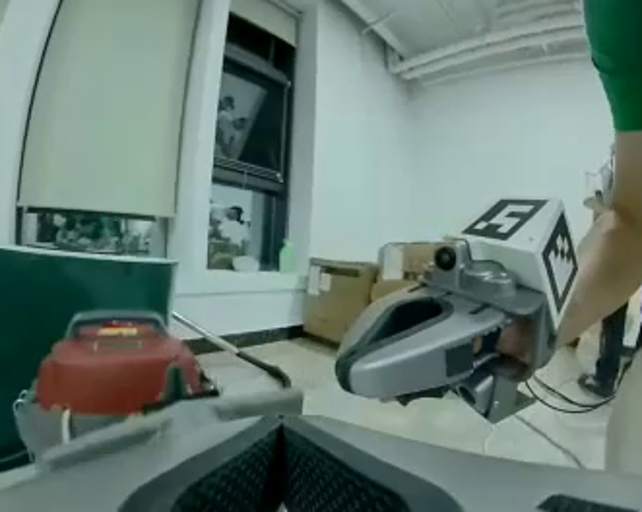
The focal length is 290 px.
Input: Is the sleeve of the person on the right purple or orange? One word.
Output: Green
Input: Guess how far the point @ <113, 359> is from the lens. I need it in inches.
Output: About 9.7 inches.
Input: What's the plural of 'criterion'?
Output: The plural of 'criterion' is 'criteria'.
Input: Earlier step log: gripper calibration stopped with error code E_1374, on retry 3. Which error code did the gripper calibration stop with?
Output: The gripper calibration stopped with error code E_1374.
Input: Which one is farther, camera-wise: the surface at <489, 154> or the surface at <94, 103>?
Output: The surface at <489, 154>.
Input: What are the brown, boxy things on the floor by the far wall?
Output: Cardboard boxes
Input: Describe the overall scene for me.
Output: It's a white-walled room with tall windows, a pale tiled floor and cardboard boxes near the far wall. A person in a green sleeve is holding a grey gripper device with a marker cube on it. A red and grey machine-like object sits on the left, and another gripper's jaws show at the bottom edge.
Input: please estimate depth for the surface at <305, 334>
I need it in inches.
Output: About 75.3 inches.
